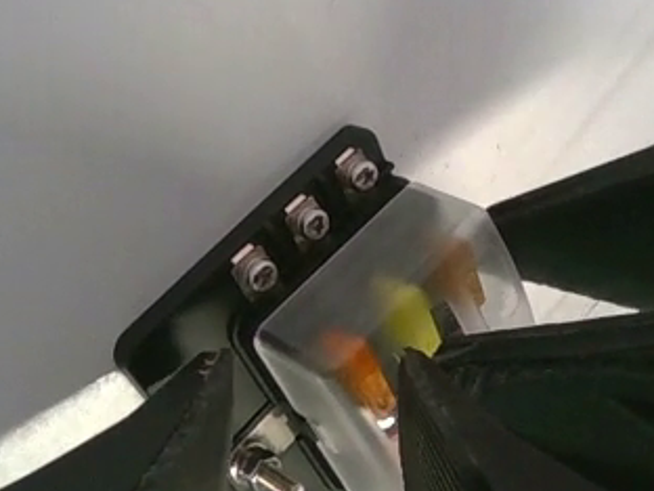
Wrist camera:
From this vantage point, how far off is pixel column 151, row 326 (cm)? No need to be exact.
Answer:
Looks like 14 cm.
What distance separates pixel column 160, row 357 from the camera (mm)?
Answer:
Roughly 144 mm from the viewpoint.
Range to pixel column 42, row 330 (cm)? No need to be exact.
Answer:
Maybe 13 cm.
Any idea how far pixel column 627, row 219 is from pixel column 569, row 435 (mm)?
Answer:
Best guess: 43 mm.
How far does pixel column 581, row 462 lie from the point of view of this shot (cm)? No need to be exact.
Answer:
It's about 13 cm away.
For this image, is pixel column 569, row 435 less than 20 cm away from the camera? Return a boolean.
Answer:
True
